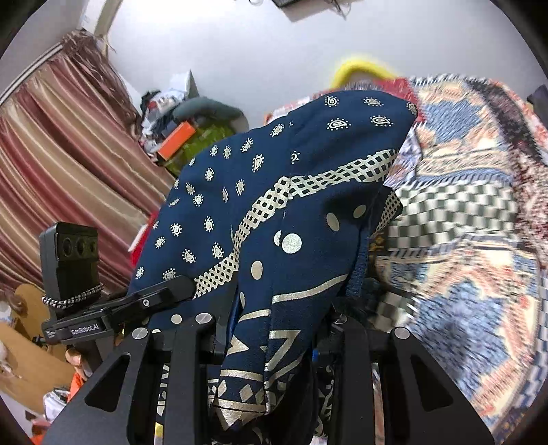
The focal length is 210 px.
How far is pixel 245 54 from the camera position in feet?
3.02

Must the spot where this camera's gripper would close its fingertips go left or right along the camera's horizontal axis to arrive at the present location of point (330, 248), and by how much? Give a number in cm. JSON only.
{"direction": "right", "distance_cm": 2.3}

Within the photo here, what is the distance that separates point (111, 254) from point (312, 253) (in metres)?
1.57

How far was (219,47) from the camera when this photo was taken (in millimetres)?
904

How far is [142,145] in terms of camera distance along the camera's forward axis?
1364 mm

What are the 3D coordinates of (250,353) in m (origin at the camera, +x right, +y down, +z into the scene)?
(-0.006, 0.046, 0.065)

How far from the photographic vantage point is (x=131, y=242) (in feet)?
4.30

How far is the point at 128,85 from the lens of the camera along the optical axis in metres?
1.27

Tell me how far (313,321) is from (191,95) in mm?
1614

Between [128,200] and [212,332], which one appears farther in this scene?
[128,200]

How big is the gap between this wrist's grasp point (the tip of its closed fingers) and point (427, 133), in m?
0.33

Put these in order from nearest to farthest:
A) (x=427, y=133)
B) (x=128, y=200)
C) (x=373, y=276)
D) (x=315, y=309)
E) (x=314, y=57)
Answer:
1. (x=315, y=309)
2. (x=373, y=276)
3. (x=427, y=133)
4. (x=314, y=57)
5. (x=128, y=200)

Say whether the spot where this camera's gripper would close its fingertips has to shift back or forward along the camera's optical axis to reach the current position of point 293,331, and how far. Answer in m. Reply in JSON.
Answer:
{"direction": "back", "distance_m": 0.061}

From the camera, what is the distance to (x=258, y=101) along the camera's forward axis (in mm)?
1204

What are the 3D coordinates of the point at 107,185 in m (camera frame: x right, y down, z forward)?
(-1.187, -0.304, 1.223)

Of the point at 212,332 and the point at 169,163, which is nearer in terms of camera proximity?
the point at 212,332

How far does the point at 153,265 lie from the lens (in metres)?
0.15

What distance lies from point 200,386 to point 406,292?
7.13 inches

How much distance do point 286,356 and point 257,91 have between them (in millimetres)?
1393

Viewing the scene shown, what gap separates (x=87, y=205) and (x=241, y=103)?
1.28m

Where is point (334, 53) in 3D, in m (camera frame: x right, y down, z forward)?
(0.343, -0.879, 0.762)

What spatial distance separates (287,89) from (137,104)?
134.2 cm

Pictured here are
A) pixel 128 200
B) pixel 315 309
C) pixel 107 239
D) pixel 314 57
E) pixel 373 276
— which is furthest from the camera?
pixel 128 200

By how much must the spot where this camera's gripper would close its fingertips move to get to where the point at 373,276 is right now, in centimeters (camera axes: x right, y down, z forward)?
(10.7, 1.5, 6.1)

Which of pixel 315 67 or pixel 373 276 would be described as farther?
pixel 315 67

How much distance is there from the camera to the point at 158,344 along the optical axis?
0.06m

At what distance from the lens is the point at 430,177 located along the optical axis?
203mm
